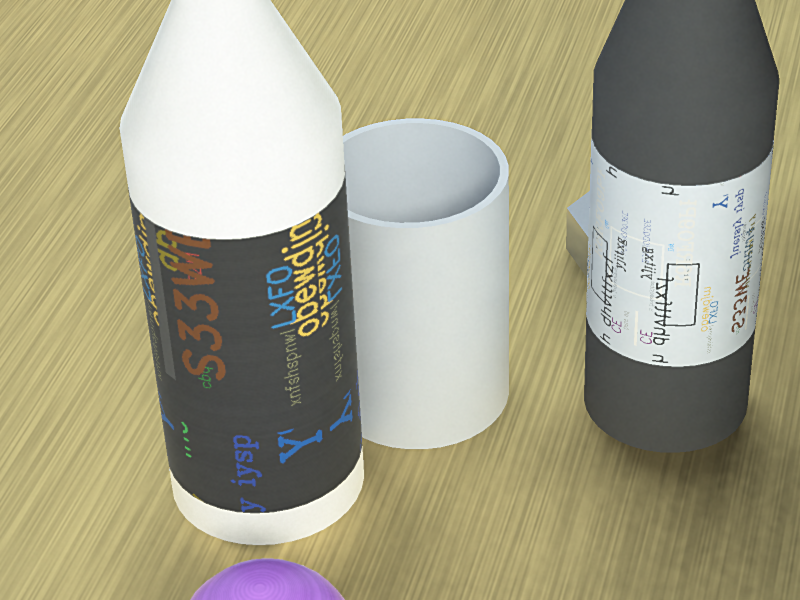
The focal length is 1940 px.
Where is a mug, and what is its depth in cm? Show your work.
Position in the image: (428, 280)
Opposite edges: (423, 119), (444, 445)
Apparent size = sqrt((444 - 423)^2 + (445 - 119)^2) = 327 px
Actual size ≈ 11.7 cm
Distance from the camera = focal length * actual size / apparent size = 1940 * 11.7 / 327 = 69.4 cm
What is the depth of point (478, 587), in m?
0.643
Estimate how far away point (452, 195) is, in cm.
70.3
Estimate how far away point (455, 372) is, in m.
0.679
